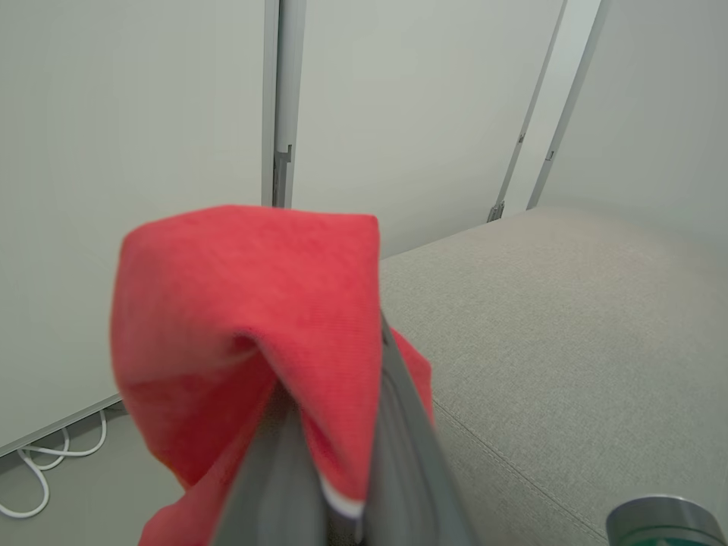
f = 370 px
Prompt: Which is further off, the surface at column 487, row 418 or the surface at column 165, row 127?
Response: the surface at column 165, row 127

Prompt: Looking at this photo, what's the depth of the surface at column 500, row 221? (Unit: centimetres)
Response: 94.7 cm

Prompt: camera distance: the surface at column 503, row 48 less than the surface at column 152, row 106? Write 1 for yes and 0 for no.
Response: 0

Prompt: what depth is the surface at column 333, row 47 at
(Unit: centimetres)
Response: 65.9 cm

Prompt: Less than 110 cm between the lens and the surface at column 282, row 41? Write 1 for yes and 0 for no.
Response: 1

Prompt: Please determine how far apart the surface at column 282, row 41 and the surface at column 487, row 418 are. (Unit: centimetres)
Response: 63.6 cm

